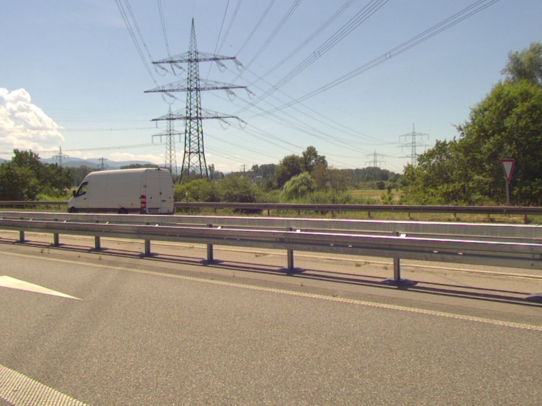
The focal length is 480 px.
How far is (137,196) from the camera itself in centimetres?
2154

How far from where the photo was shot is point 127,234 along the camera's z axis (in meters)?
10.9

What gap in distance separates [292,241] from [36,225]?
8.55 metres

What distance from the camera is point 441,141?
4135cm

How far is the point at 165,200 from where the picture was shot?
20.4 m

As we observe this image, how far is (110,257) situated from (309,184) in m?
62.1

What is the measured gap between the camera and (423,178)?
39.9 metres

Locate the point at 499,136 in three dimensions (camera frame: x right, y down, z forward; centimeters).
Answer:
(1630, -463, 3441)

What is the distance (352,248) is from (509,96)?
34091mm

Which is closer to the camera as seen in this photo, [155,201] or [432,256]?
[432,256]

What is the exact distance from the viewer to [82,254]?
11275 mm

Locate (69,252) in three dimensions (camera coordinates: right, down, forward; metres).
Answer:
(-5.10, 1.21, 11.94)

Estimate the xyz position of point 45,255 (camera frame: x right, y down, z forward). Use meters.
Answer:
(-5.49, 1.23, 11.42)

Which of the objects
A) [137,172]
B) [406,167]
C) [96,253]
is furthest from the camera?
[406,167]

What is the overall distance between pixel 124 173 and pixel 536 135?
99.2 feet

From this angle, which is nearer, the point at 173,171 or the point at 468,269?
the point at 468,269

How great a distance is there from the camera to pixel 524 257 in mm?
6165

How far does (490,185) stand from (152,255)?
30936 mm

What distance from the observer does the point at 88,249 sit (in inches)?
485

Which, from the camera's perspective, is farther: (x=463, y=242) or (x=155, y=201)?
(x=155, y=201)

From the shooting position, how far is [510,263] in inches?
245

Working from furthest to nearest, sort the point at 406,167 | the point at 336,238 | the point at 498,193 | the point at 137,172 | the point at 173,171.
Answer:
1. the point at 406,167
2. the point at 498,193
3. the point at 137,172
4. the point at 173,171
5. the point at 336,238

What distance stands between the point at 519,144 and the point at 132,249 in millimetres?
31419
